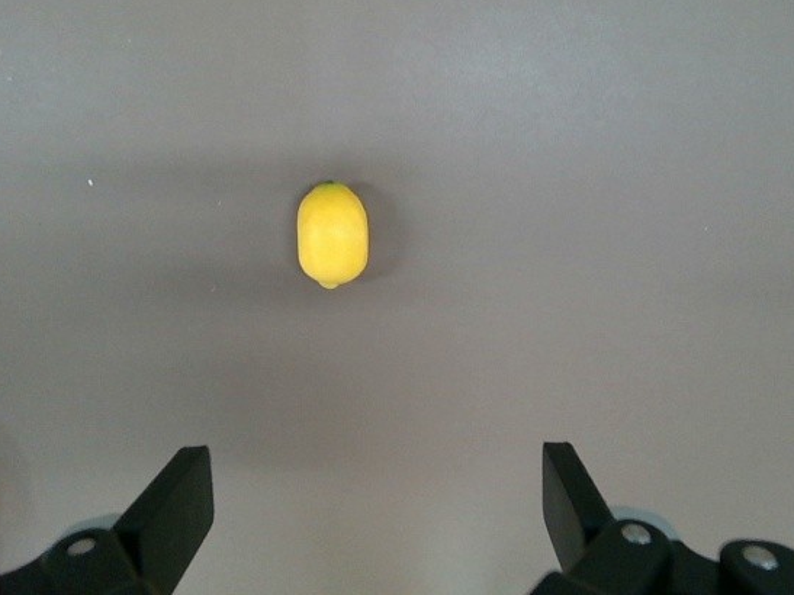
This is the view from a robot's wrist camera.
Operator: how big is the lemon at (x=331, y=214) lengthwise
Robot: 3.5 in
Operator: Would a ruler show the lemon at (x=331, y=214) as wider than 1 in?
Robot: Yes
